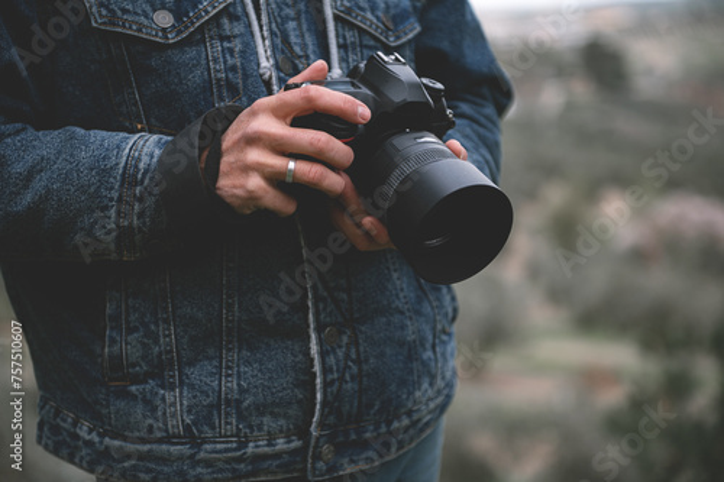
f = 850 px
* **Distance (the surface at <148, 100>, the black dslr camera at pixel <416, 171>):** 207 mm
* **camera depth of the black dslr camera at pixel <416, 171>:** 612 mm
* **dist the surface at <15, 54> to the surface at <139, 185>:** 128 mm
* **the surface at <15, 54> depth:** 600 mm
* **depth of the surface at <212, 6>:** 641 mm
